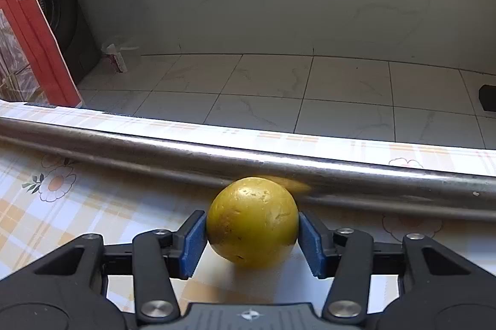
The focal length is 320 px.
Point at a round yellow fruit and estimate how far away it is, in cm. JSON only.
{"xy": [252, 226], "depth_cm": 12.0}
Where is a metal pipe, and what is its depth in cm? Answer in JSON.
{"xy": [381, 177], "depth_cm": 16.4}
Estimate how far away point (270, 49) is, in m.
1.249
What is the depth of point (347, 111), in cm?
96.6
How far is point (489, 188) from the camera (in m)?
0.143
